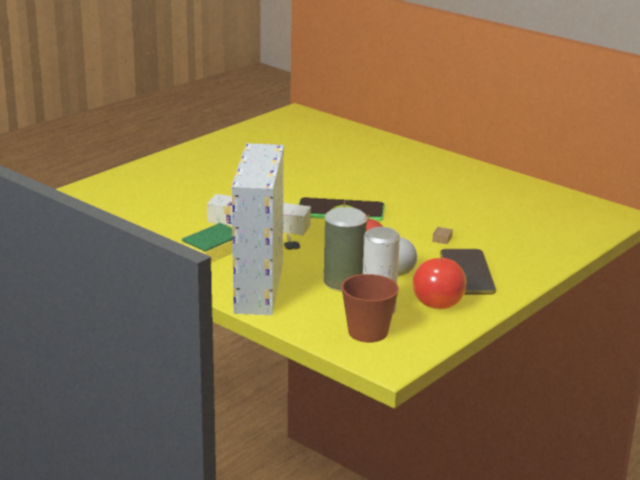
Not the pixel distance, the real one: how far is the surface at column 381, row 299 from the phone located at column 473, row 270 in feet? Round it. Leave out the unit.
1
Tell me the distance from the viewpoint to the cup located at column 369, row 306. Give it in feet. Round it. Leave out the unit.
6
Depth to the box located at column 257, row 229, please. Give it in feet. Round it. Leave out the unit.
6
